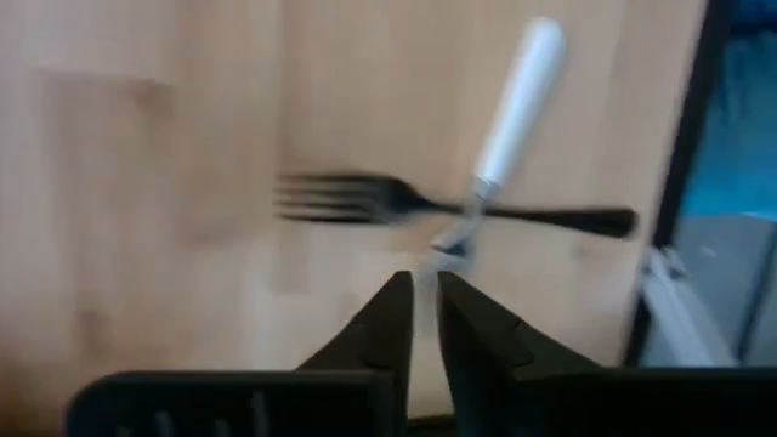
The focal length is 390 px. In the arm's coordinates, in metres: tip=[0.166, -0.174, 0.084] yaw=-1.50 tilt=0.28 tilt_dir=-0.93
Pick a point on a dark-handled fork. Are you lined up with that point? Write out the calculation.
Dark-handled fork: at (363, 199)
Where the gripper would land: (368, 224)
Offset right in the picture ≈ -0.002 m
Offset up in the picture ≈ 0.013 m
Picture right, in the arm's axes = (cos(yaw), sin(yaw)) = (cos(-1.50), sin(-1.50)) = (0.071, -0.997)
Picture up, in the arm's axes = (-sin(yaw), cos(yaw)) = (0.997, 0.071)
Move = offset right × picture right + offset up × picture up = -0.002 × (0.071, -0.997) + 0.013 × (0.997, 0.071) = (0.013, 0.003) m
Target = tip + move = (0.166, -0.174) + (0.013, 0.003) = (0.179, -0.171) m
Distance to move = √(0.013² + 0.003²) = 0.013 m
Lined up (within 0.02 m)? 0.013 < 0.02, so yes
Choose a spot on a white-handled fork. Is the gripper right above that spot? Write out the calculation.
White-handled fork: at (516, 103)
Where the gripper would land: (368, 224)
Offset right in the picture ≈ 0.076 m
Offset up in the picture ≈ 0.060 m
Picture right, in the arm's axes = (cos(yaw), sin(yaw)) = (cos(-1.50), sin(-1.50)) = (0.071, -0.997)
Picture up, in the arm's axes = (-sin(yaw), cos(yaw)) = (0.997, 0.071)
Move = offset right × picture right + offset up × picture up = 0.076 × (0.071, -0.997) + 0.060 × (0.997, 0.071) = (0.065, -0.072) m
Target = tip + move = (0.166, -0.174) + (0.065, -0.072) = (0.231, -0.246) m
Distance to move = √(0.065² + (-0.072)²) = 0.097 m
Lined up (within 0.02 m)? 0.097 ≥ 0.02, so no
